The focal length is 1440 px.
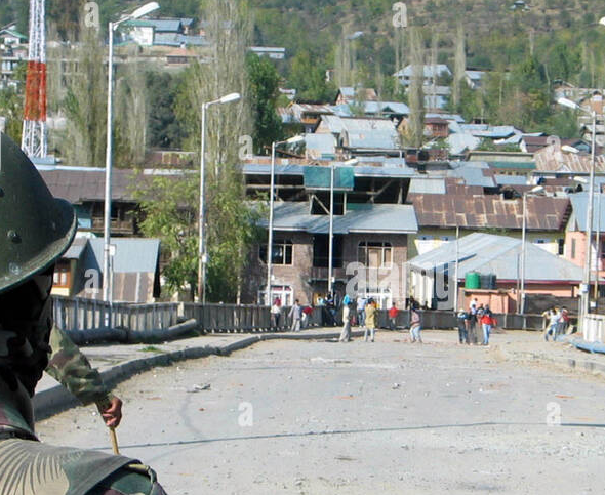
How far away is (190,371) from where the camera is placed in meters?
29.0

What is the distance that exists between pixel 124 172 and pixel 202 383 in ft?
185

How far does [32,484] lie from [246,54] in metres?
79.1

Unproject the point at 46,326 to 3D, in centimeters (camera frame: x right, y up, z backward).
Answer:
(-41, -13, -233)

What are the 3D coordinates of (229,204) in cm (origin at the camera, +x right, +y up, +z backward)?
(-350, 205, -7007)

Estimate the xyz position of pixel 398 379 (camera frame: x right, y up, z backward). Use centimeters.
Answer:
(180, -249, -2705)

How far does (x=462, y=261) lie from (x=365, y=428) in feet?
168

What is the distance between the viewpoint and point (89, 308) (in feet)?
116

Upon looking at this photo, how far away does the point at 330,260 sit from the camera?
78.7 m

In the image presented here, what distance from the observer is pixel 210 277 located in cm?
6798

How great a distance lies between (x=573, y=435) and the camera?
1691cm

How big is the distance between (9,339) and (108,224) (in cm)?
4182

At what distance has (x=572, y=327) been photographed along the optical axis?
63.6m

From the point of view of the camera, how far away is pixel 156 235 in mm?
70729

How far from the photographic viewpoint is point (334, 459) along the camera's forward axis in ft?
47.1

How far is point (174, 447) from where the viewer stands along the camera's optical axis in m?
15.0

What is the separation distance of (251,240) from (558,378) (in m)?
44.8
